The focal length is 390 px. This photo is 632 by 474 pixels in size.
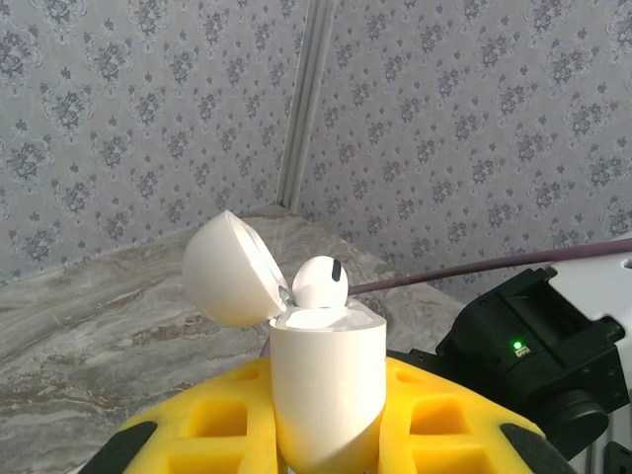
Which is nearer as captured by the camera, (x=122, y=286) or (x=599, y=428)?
(x=599, y=428)

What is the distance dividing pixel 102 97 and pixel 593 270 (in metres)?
0.62

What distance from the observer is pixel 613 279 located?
0.19 meters

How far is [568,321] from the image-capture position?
18.8 cm

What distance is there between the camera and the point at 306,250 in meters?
0.78

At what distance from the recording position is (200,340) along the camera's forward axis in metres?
0.51

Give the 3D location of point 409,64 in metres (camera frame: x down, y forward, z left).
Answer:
(-0.306, 0.684, -0.169)

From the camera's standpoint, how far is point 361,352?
0.202 ft

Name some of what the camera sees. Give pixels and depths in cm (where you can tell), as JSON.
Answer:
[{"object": "white case", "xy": [326, 366], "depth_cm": 6.0}, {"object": "seated earbud", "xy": [318, 281]}]

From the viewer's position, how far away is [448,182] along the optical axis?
0.70 m

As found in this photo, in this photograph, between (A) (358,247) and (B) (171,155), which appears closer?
(B) (171,155)

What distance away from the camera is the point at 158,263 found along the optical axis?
25.23 inches

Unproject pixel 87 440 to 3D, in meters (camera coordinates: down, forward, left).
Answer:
(0.197, 0.370, 0.219)

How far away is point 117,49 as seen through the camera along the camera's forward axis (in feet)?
1.80

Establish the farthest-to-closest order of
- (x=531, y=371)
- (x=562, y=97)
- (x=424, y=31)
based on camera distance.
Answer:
(x=424, y=31) > (x=562, y=97) > (x=531, y=371)

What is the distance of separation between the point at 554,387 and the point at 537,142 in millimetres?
539

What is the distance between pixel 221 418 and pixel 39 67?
59.1 cm

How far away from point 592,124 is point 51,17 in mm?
745
